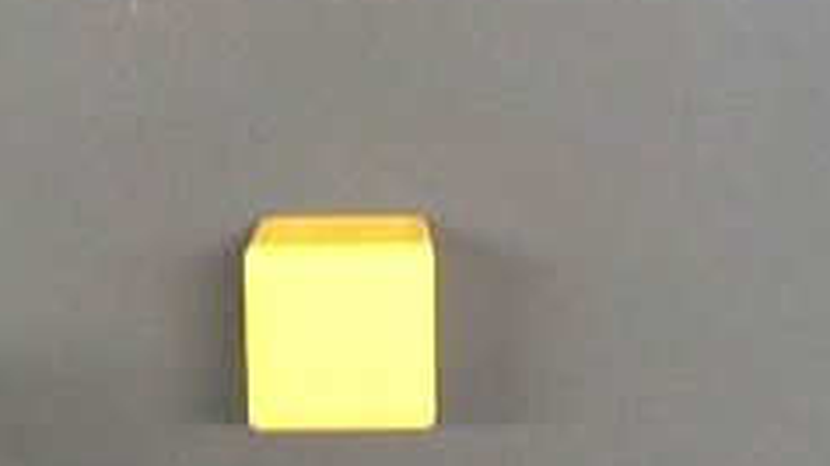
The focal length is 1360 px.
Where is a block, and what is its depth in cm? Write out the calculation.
Location: (341, 292)
Edge pixels: (246, 322), (436, 322)
Apparent size = 436 - 246 = 190 px
Actual size: about 5.0 cm
Depth = focal length * actual size / apparent size = 1360 * 5.0 / 190 = 35.8 cm
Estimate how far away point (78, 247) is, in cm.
40.9
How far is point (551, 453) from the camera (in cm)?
41.2
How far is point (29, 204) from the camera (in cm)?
40.7
